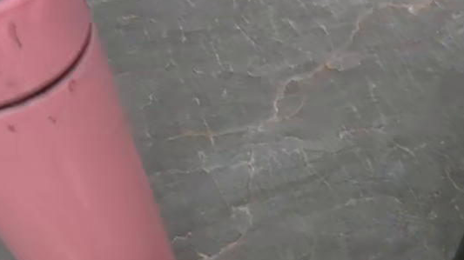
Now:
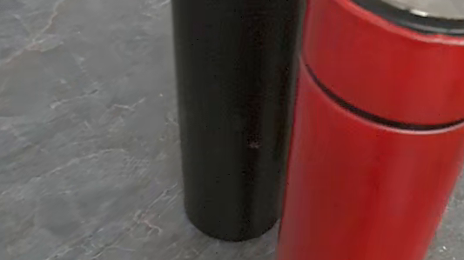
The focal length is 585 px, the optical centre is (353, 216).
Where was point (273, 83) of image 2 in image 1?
out of view
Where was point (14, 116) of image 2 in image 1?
[306, 138]
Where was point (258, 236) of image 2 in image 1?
out of view
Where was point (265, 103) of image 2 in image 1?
out of view
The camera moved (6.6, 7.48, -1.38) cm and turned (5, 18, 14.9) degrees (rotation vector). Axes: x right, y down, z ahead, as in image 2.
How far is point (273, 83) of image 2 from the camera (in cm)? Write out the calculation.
Same point in image 1: out of view, so can't triangulate
Estimated depth ≈ 29.3 cm
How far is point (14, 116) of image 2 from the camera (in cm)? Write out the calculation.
Same point in image 1: (306, 138)
Lens distortion: small, but non-square pixels can throw off triangulation
Estimated depth ≈ 40.2 cm
